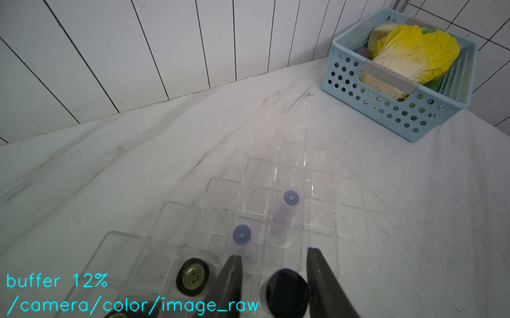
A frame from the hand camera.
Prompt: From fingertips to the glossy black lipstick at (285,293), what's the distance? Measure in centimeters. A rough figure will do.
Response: 2

